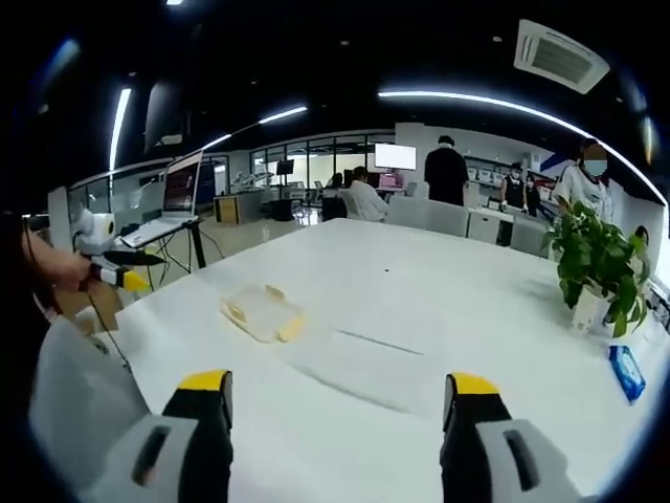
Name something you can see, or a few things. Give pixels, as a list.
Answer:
- potted plant (600, 261)

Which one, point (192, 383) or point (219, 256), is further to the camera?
point (219, 256)

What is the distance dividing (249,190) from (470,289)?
18.118 ft

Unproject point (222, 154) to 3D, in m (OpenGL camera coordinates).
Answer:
(-3.306, 3.349, -5.126)

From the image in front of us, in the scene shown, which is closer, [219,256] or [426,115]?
[219,256]

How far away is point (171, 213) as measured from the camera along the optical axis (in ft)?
2.21

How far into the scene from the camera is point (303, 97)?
323.3cm

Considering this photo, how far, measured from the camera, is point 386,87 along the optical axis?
2693mm

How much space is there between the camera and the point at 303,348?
12.80 inches

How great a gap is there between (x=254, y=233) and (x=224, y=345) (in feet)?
12.82

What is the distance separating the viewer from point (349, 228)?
3.446 feet

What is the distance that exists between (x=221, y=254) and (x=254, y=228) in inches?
57.47

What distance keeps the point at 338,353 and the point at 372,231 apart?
784 mm

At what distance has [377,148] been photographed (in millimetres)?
2647

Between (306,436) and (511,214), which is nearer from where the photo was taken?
(306,436)

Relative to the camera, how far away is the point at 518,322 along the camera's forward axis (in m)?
0.35

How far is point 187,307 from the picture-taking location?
410mm

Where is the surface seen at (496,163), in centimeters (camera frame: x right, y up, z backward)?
(351.2, 232.2, -345.1)
